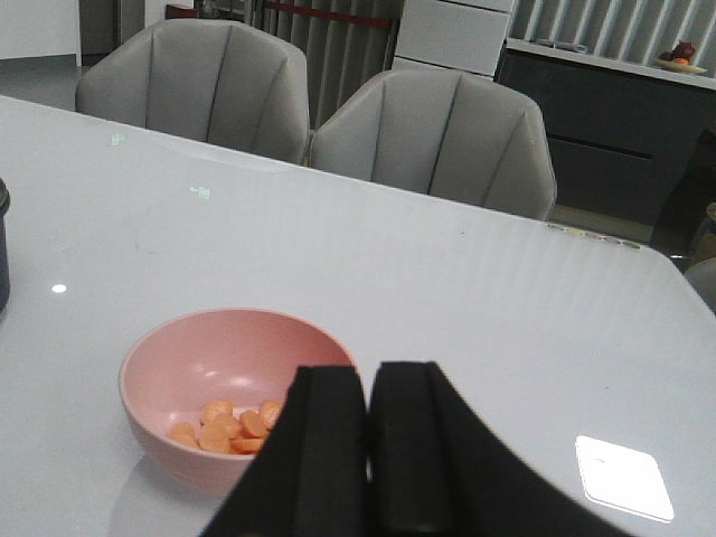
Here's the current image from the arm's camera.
The point at (704, 440) has a depth from the camera of 17.1in.
Measured in 3D, the distance from the point at (156, 104) to the point at (704, 440) is 44.4in.
The depth at the point at (223, 68) is 47.0in.
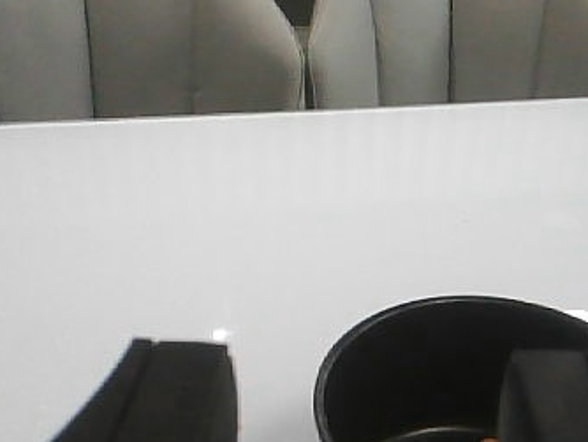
The point at (303, 250) has a depth from the camera of 26.2in.
Measured in 3D, the distance from the point at (574, 217) to the point at (451, 150) is 6.3in.
The depth at the point at (451, 150) is 33.1in.
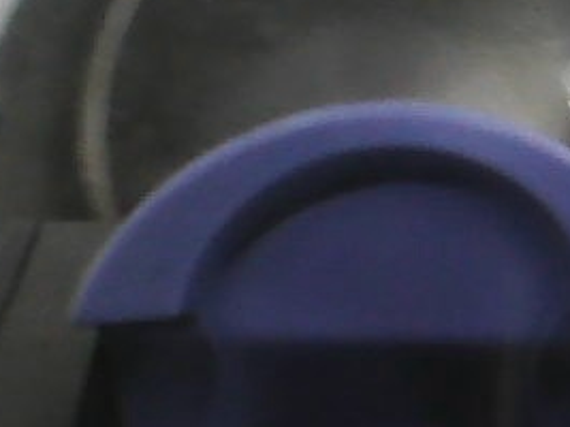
The point at (299, 321) has a depth from the camera of 3.8in.
Measured in 3D, the distance from the point at (308, 176) to the point at (69, 274) is 1.0in.
The depth at the point at (325, 319) is 3.8in.
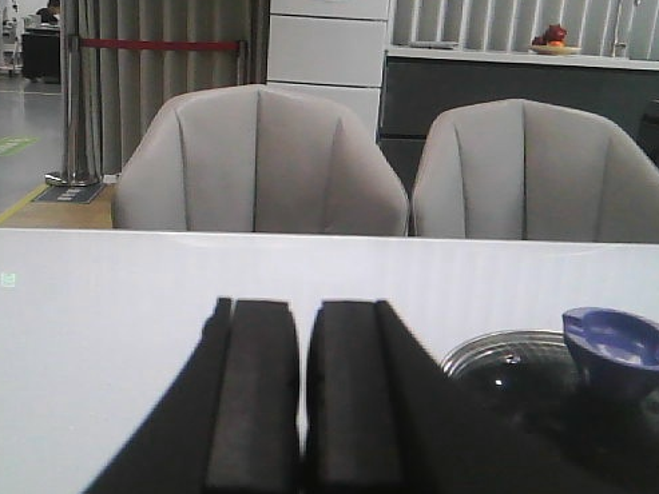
The point at (123, 190) has a depth from the camera of 40.2in.
Measured in 3D, the distance from the point at (501, 361) to the point at (644, 279) is 19.2in.
The depth at the point at (501, 361) is 16.4in.
